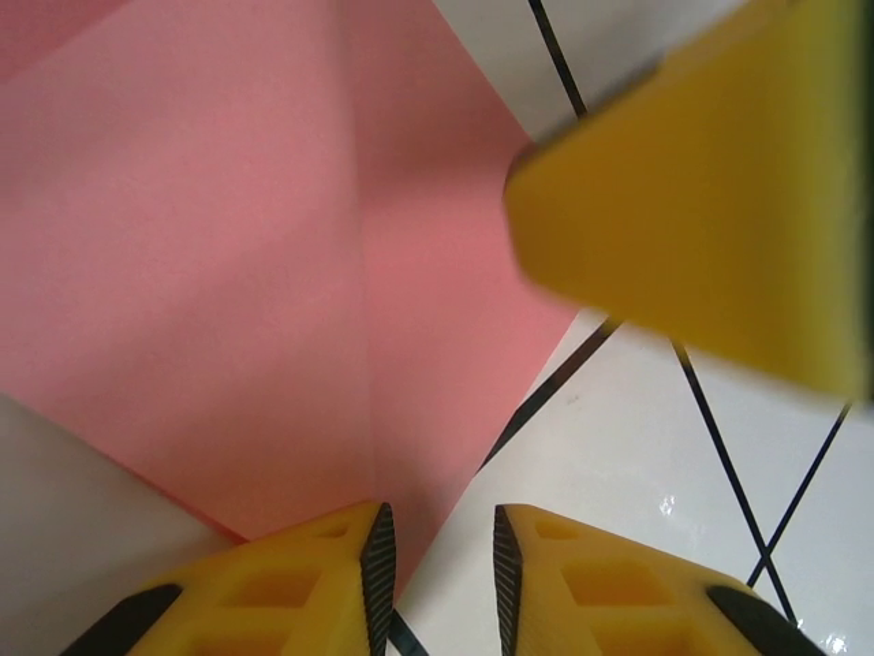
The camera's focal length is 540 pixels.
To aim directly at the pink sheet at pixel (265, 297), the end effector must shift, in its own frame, up.
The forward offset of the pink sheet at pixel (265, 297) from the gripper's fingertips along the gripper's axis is 1.0 cm.
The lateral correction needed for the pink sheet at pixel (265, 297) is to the left.
